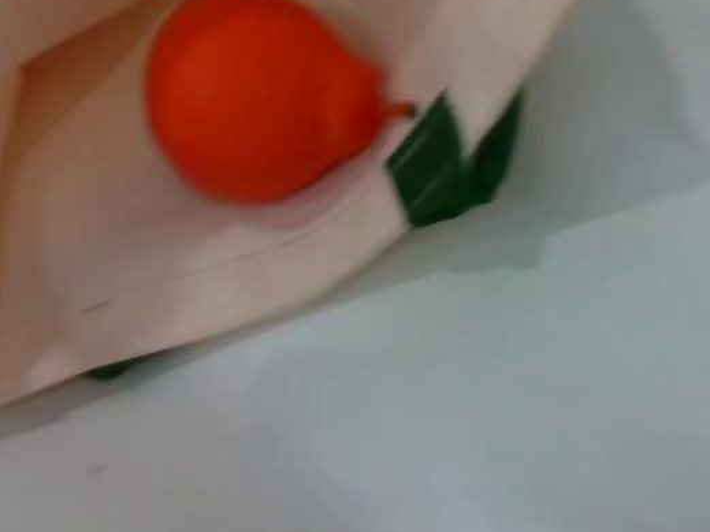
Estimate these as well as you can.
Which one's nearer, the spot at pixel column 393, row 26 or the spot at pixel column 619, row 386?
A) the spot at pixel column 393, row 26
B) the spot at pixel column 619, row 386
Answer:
B
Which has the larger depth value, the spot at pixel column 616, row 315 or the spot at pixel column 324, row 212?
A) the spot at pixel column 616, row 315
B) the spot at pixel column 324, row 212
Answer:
B
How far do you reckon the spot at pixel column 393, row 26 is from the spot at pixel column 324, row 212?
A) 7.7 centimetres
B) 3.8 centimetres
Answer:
A
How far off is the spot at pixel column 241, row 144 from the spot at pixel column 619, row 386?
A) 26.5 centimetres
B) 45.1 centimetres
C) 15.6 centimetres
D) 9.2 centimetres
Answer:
C
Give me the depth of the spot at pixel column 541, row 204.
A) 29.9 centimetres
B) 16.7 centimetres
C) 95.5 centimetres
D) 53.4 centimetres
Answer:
A
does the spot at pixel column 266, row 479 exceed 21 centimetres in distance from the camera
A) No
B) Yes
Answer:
B
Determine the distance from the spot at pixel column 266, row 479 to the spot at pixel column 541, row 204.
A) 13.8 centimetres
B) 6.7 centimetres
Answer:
A
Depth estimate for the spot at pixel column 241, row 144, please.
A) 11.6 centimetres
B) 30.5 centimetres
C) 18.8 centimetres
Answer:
B
